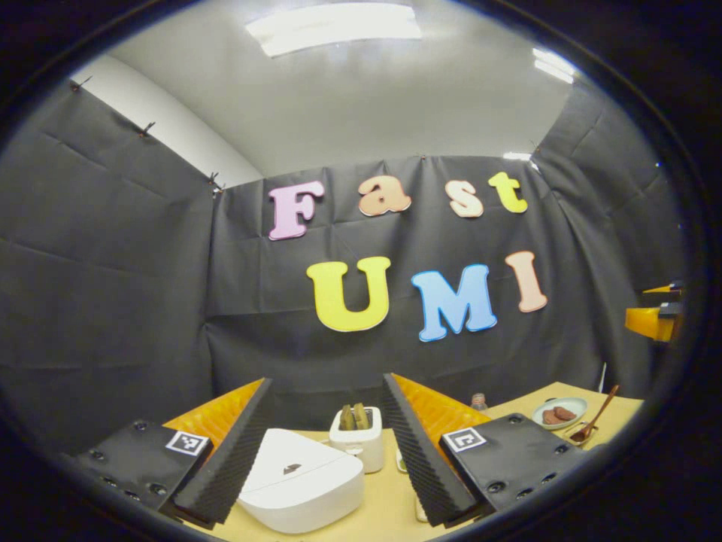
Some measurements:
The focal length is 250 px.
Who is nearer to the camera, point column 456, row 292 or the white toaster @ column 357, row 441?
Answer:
the white toaster @ column 357, row 441
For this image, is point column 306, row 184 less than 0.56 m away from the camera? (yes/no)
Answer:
no
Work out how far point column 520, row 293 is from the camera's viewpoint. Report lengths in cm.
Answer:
94.2 cm
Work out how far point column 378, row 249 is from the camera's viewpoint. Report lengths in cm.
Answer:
104.4 cm
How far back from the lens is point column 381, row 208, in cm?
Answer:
111.5 cm
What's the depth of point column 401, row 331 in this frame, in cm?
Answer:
93.7 cm
